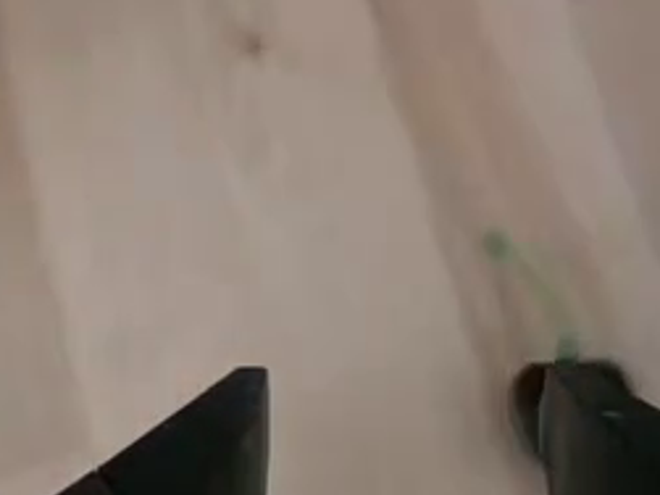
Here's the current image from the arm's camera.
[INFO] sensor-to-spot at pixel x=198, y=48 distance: 8.6 in
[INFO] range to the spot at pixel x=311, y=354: 7.9 in
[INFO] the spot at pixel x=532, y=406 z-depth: 7.7 in
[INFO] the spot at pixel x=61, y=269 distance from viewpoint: 8.3 in
